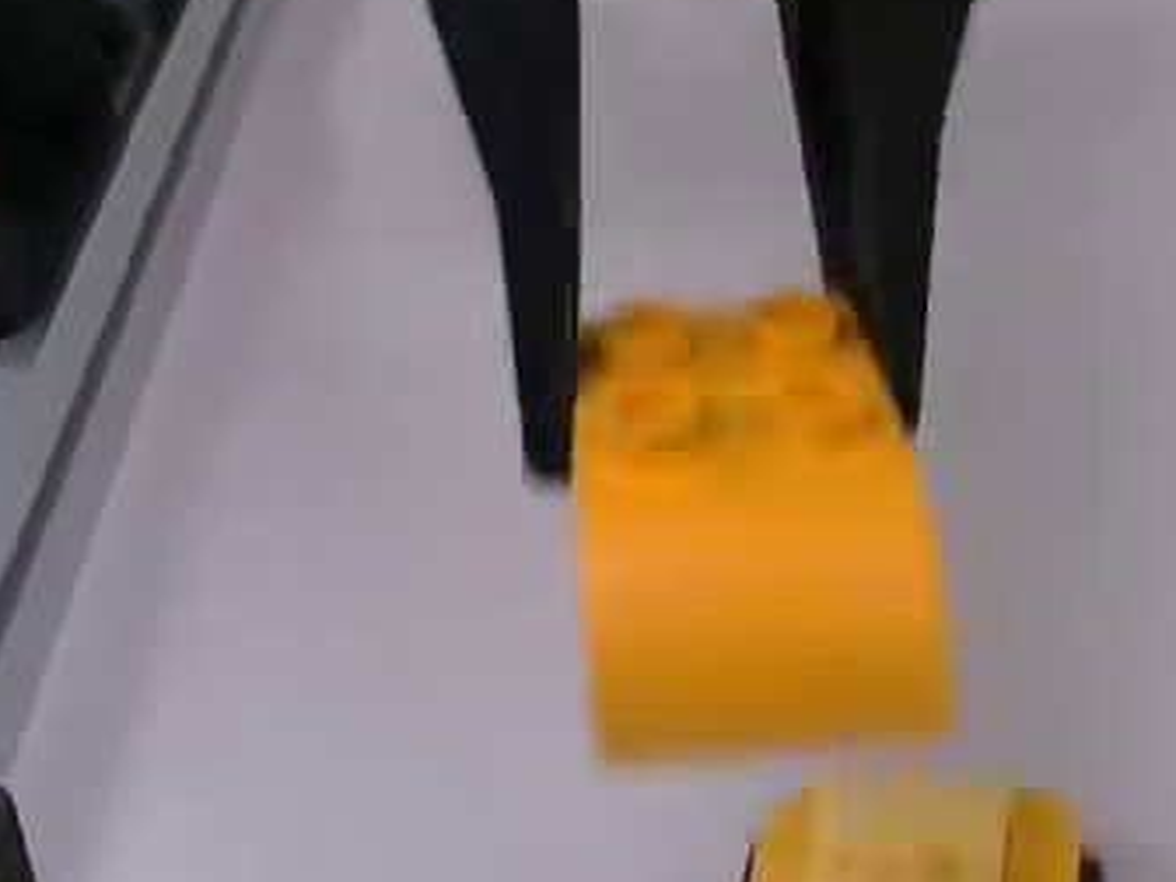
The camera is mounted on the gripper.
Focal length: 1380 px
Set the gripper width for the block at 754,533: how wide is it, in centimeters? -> Looks like 3.1 cm.
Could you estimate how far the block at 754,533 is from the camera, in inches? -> Approximately 4.7 in.
